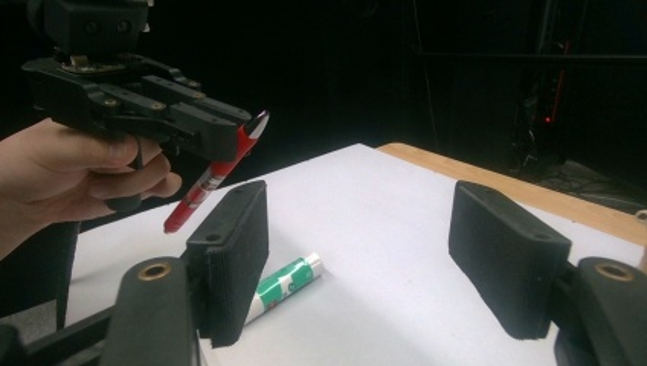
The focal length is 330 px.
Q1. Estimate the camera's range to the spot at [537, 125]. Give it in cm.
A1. 175.3 cm.

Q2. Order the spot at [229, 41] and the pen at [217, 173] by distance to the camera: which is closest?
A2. The pen at [217, 173].

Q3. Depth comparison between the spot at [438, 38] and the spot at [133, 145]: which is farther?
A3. The spot at [438, 38].

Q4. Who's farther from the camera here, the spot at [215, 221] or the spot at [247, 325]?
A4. The spot at [247, 325].

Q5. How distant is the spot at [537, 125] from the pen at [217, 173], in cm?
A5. 198.5 cm.

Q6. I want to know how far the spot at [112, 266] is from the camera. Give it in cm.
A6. 37.7 cm.

